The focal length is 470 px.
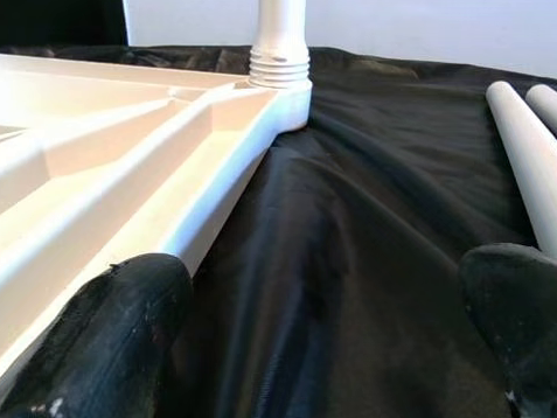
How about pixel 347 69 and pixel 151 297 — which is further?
pixel 347 69

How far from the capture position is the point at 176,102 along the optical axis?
0.293m

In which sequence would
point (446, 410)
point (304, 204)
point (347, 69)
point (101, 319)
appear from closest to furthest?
point (101, 319) → point (446, 410) → point (304, 204) → point (347, 69)

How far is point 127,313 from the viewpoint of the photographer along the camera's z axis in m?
0.071

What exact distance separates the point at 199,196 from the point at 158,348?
108mm

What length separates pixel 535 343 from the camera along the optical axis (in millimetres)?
72

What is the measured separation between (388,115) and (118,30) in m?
0.407

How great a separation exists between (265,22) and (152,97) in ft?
0.342

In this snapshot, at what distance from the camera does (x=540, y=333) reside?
7.2 cm

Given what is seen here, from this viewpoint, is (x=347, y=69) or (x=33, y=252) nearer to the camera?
(x=33, y=252)

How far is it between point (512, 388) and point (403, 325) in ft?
0.259

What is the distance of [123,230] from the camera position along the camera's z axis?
0.187m

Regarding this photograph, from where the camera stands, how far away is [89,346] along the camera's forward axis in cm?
6.4

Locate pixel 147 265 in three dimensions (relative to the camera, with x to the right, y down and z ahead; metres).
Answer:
(-0.023, 0.010, 0.085)

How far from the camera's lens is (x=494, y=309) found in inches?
3.37

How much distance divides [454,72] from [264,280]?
1.655 feet

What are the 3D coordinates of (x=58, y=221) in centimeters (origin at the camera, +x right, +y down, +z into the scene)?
(-6.9, 0.4, 15.1)

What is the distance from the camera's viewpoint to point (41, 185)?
21.5cm

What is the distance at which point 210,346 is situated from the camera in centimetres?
14.6

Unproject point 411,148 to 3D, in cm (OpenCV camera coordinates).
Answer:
(9.5, -4.3, 33.9)

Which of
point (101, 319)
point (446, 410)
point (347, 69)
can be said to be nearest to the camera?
point (101, 319)

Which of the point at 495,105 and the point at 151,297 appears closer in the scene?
the point at 151,297
